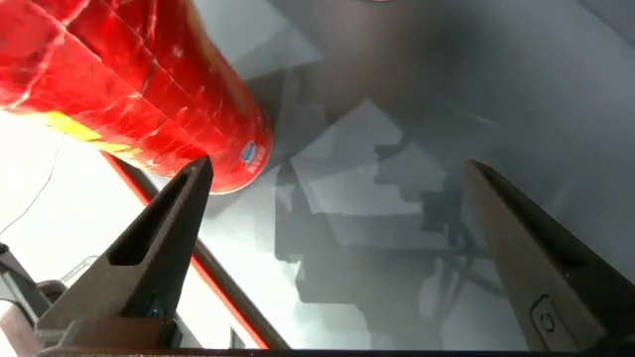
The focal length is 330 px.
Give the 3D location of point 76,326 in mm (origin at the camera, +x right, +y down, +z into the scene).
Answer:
(-45, 28, 60)

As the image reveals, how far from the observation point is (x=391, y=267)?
0.205 m

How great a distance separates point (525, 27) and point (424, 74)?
8.2 cm

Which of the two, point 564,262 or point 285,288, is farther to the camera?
point 285,288

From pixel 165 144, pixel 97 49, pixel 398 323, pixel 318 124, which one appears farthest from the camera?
pixel 318 124

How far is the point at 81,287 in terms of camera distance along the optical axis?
70 millimetres

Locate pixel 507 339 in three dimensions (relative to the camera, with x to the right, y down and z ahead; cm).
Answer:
(11.7, 9.9, 19.6)

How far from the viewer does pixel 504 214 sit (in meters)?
0.096

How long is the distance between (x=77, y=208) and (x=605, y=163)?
0.355 metres

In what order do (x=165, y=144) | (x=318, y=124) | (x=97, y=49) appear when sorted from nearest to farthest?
(x=97, y=49) → (x=165, y=144) → (x=318, y=124)

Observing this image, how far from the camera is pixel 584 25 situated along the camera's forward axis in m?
0.231

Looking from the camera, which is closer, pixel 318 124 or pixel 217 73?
pixel 217 73

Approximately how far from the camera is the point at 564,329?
72mm

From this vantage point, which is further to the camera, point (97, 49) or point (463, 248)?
point (463, 248)

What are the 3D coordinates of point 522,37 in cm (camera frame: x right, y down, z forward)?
(15.0, -10.2, 23.3)

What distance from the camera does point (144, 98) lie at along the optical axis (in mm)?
98

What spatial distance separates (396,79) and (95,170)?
0.215 metres

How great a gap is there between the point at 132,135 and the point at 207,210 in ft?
0.359

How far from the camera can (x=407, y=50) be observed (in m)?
0.238

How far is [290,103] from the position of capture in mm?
228

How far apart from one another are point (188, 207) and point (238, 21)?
18.9 cm

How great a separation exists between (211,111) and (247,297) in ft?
0.403

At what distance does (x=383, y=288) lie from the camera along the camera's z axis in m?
0.203
